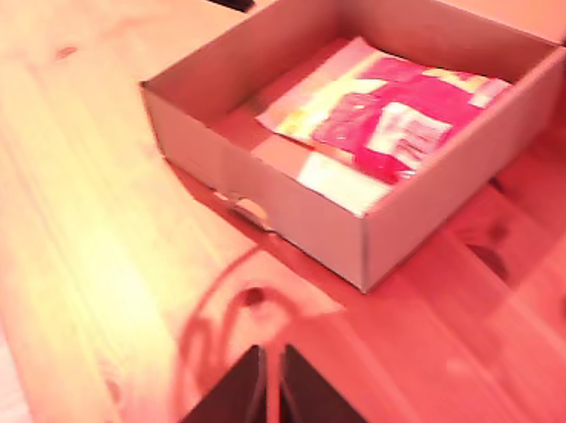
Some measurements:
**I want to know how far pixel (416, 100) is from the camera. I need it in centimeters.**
48 cm.

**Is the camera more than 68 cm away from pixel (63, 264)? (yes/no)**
No.

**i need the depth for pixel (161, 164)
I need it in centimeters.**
51 cm.

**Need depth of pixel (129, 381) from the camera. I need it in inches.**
15 in.

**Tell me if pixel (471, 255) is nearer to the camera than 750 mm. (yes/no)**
Yes.

